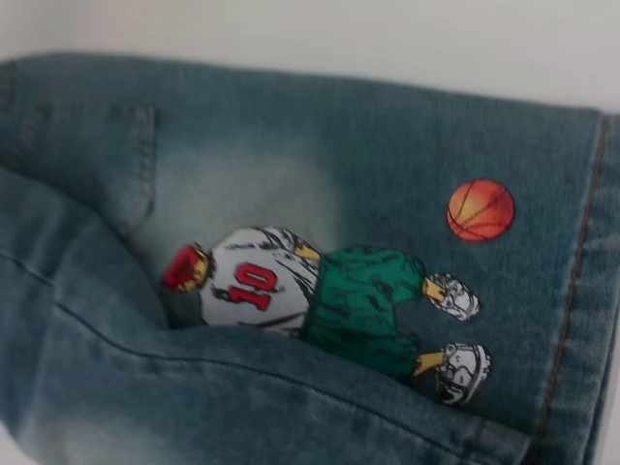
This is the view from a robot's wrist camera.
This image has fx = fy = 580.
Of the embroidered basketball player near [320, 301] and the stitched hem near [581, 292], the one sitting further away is the embroidered basketball player.
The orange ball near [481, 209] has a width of 2.7 centimetres.
